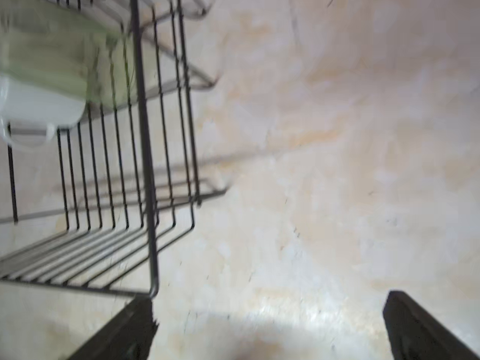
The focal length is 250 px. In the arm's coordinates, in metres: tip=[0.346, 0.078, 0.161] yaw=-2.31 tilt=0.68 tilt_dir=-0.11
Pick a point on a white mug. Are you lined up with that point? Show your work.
White mug: pixel (10, 100)
Going straight down, the gripper lands at: (336, 240)
Error right in the image ≈ -0.317 m
Error up in the image ≈ 0.132 m
Image right, in the arm's axes = (cos(yaw), sin(yaw)) = (cos(-2.31), sin(-2.31)) = (-0.674, -0.739)
Image up, in the arm's axes = (-sin(yaw), cos(yaw)) = (0.739, -0.674)
Move = error right · image right + error up · image up = -0.317 · (-0.674, -0.739) + 0.132 · (0.739, -0.674) = (0.311, 0.145) m
Target = tip + move = (0.346, 0.078) + (0.311, 0.145) = (0.657, 0.223) m
Distance to move = √(0.311² + 0.145²) = 0.343 m
Lined up (within 0.02 m)? 0.343 ≥ 0.02, so no
